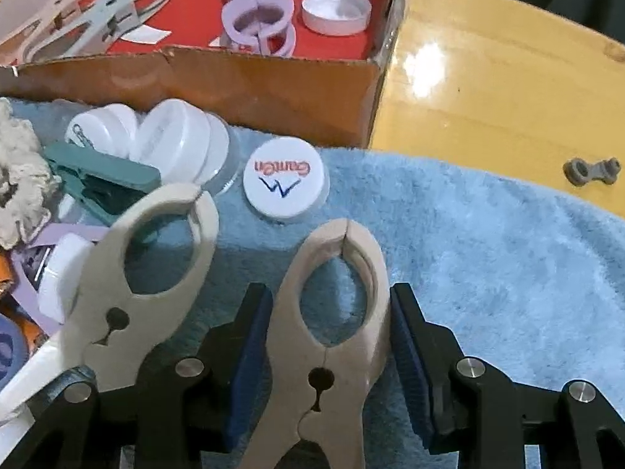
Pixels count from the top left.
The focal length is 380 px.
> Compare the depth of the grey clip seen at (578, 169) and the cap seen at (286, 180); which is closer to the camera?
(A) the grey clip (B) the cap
(B)
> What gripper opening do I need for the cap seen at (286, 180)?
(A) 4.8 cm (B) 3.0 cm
(B)
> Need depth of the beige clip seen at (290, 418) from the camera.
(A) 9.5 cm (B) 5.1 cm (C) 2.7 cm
(A)
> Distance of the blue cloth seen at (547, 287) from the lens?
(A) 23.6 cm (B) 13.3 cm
(B)
